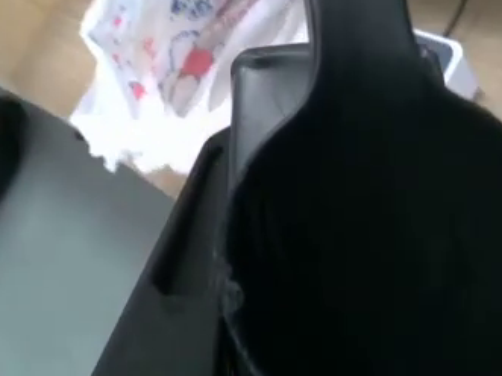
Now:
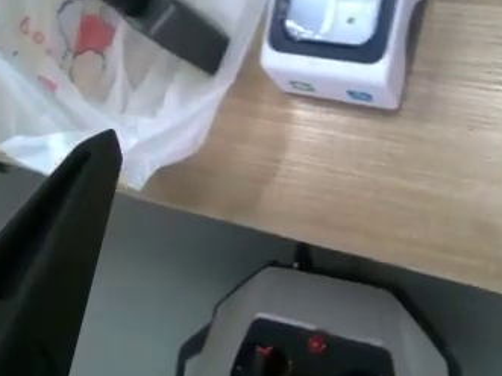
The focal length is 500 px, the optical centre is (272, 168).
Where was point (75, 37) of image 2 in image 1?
[181, 61]
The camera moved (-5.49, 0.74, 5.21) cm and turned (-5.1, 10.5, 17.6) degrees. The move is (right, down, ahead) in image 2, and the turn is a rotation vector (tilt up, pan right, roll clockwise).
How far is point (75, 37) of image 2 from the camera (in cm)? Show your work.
Same point in image 1: (181, 61)
Lens distortion: small
Corrected for the turn = (181, 61) rotated by (5.1, -10.5, -17.6) degrees = (42, 56)
Parallax in x = 42 - 75 = -33 px
Pixels from centre = 42 - 272 = -230 px
Depth = (focal length * move right - pixels from centre * move ahead) / parallax = (500 * (-5.49) - (-230) * 5.21) / (-33) = (-2745 - (-1198.3)) / (-33) = -1546.7 / (-33) = 46.9 cm
